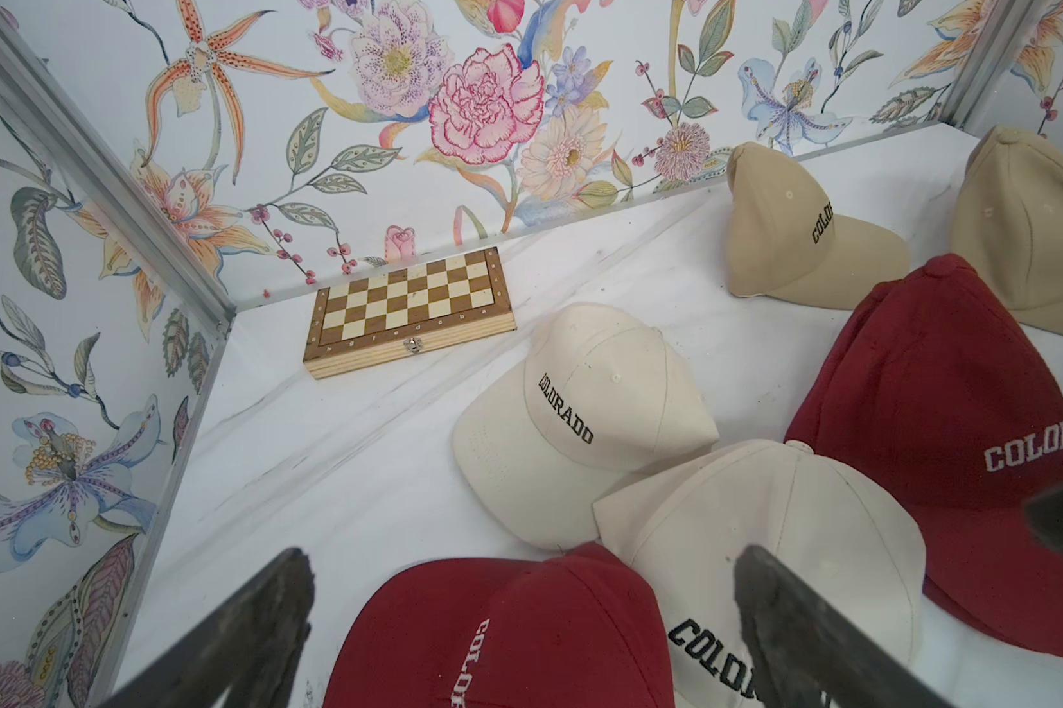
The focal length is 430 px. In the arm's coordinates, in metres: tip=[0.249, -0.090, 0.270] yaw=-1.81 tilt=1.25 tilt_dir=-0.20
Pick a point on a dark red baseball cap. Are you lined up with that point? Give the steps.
Dark red baseball cap: pixel (936, 405)
Going straight down, the gripper lands at: (568, 691)
Error right in the image ≈ 0.258 m
Error up in the image ≈ 0.137 m
Image right, in the arm's axes = (cos(yaw), sin(yaw)) = (cos(-1.81), sin(-1.81)) = (-0.237, -0.972)
Image up, in the arm's axes = (-sin(yaw), cos(yaw)) = (0.972, -0.237)
Move = error right × image right + error up × image up = 0.258 × (-0.237, -0.972) + 0.137 × (0.972, -0.237) = (0.072, -0.283) m
Goal = tip + move = (0.249, -0.090) + (0.072, -0.283) = (0.321, -0.373) m
Length of the move = √(0.072² + (-0.283)²) = 0.292 m
Lined up (within 0.02 m)? 0.292 ≥ 0.02, so no
